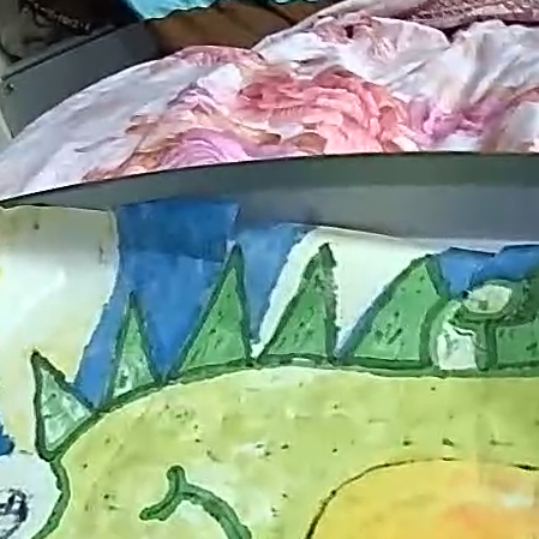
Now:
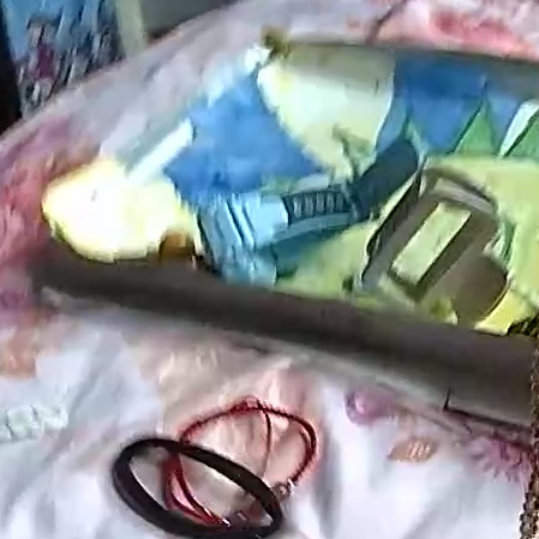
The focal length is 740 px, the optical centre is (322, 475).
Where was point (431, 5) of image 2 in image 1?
[249, 69]
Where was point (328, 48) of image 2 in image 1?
[37, 206]
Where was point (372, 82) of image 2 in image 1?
[95, 249]
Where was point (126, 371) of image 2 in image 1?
out of view
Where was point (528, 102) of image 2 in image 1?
[306, 237]
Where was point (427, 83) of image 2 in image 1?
[160, 237]
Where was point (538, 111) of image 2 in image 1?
[320, 250]
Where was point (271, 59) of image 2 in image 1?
out of view
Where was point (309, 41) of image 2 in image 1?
[12, 203]
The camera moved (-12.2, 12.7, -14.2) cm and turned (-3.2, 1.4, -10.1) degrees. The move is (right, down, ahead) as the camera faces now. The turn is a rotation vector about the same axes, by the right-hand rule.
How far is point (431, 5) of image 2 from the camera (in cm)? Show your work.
Match in image 1: (249, 69)
Lens distortion: too large to triangulate
Estimated depth ≈ 62.6 cm
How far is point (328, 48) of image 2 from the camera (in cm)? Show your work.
Match in image 1: (37, 206)
Lens distortion: too large to triangulate
Estimated depth ≈ 44.9 cm
